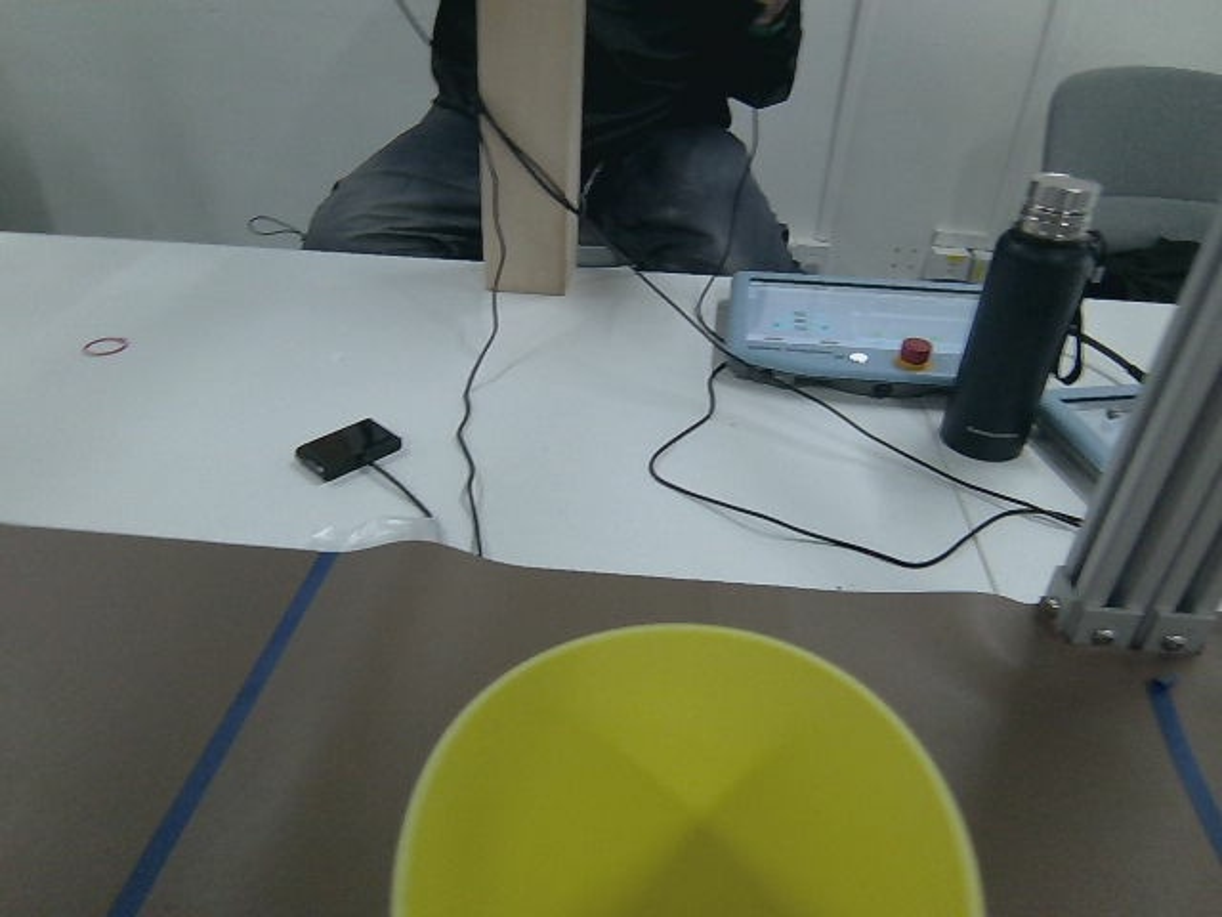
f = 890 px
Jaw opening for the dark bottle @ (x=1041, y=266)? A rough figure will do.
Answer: 7 centimetres
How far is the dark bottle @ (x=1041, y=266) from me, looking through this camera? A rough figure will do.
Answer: 66 centimetres
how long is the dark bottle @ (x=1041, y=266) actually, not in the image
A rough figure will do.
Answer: 23 centimetres
